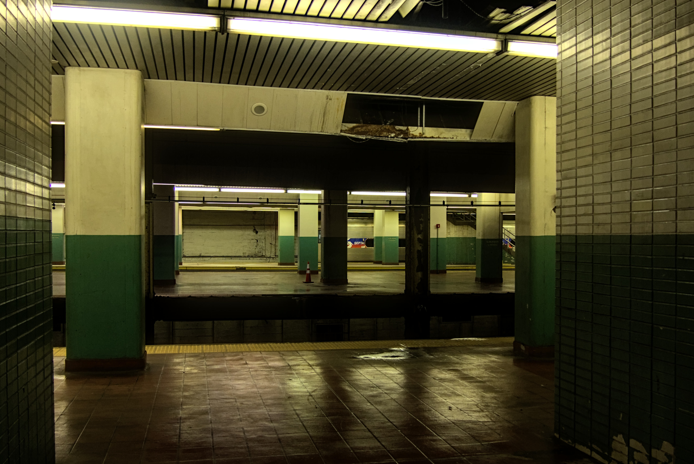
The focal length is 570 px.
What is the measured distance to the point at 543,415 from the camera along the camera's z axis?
4.76 m

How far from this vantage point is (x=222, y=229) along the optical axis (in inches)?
1217

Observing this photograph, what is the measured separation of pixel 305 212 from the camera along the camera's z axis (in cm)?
2288

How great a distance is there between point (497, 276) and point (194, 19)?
17.6m

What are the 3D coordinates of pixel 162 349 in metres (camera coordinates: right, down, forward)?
(-2.49, 1.59, 7.59)

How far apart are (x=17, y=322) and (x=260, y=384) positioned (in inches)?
124

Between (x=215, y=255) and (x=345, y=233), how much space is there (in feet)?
45.0

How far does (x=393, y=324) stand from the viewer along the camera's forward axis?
1756cm

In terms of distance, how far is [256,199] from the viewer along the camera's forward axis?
2401 cm

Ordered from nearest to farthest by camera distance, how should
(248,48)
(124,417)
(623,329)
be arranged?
(623,329), (124,417), (248,48)

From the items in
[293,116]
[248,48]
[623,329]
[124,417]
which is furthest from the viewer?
[293,116]

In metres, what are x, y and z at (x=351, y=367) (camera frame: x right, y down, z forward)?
(0.06, 1.60, 6.62)

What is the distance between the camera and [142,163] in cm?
669

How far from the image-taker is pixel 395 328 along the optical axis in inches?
662

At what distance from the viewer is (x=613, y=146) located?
369cm

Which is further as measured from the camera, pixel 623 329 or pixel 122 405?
pixel 122 405

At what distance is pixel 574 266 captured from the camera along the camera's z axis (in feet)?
13.3

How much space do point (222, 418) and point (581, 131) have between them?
3.54 metres

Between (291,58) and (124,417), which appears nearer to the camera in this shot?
(124,417)

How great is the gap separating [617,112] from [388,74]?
3.94 m

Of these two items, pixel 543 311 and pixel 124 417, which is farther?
pixel 543 311

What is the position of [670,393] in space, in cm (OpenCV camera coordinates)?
(183, 92, 315)

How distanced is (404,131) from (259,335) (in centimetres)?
873
